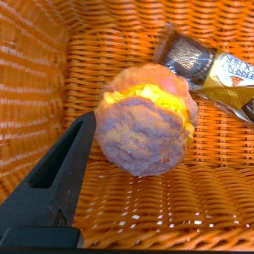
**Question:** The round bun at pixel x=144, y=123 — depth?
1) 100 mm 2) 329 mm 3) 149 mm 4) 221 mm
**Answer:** 3)

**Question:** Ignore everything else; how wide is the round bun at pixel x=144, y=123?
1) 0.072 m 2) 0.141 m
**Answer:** 1)

